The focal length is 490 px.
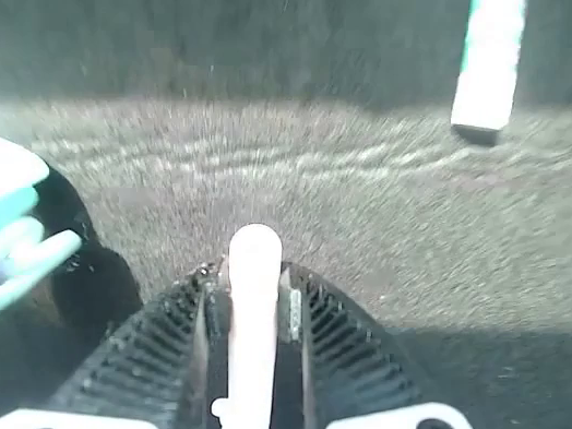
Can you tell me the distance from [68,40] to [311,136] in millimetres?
106

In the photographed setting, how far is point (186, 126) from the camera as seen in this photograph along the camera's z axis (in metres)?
0.20

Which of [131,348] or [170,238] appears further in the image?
[170,238]

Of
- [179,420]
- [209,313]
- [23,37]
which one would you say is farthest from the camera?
[23,37]

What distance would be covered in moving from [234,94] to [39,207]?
0.09 meters

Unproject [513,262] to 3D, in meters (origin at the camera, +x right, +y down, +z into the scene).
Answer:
(0.100, 0.021, 0.223)

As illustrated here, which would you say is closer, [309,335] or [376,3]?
[309,335]

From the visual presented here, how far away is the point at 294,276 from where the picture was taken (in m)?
0.13

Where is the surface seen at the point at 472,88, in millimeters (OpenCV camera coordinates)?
(78, -53, 210)

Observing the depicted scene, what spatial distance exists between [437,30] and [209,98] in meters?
0.10

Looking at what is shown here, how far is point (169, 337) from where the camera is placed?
0.329 feet

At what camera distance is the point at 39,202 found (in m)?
0.20

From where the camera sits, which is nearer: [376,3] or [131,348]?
[131,348]

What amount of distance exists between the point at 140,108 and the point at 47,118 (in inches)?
1.48

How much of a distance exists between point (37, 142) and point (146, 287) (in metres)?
0.07

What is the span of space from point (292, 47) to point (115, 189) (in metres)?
0.09

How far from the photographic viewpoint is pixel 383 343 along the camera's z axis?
10.0 cm

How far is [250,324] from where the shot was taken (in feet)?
0.44

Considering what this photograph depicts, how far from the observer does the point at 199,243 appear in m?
0.21

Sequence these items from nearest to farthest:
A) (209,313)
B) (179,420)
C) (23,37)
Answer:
(179,420) → (209,313) → (23,37)

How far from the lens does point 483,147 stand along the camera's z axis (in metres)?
0.21

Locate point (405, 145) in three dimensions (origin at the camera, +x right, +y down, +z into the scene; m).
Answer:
(0.051, -0.029, 0.212)

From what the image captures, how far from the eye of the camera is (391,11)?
0.20m
